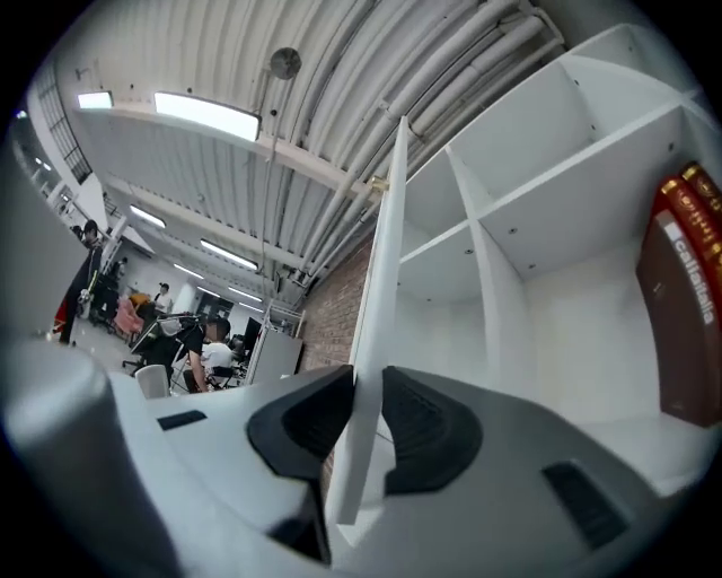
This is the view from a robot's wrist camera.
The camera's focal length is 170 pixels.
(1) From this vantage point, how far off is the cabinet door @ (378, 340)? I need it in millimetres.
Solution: 111
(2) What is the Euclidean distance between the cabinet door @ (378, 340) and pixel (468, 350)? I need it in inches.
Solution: 14.5
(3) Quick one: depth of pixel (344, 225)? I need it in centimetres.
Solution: 157.7
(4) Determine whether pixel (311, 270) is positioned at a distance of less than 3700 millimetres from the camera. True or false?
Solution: true
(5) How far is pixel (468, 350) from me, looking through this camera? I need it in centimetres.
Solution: 36.0
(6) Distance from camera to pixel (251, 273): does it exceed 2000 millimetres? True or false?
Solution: true
